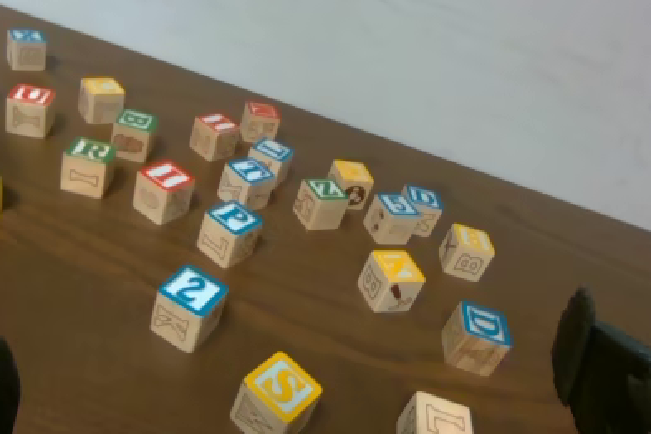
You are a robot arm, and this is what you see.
If this photo were flipped left-to-right, on which side would the cube at (191, 297) appear, left or right?
right
If the cube at (191, 297) were nudged slightly to the left from the camera's view, would the cube at (191, 297) and the butterfly block at (390, 279) end up closer together or further apart?
further apart
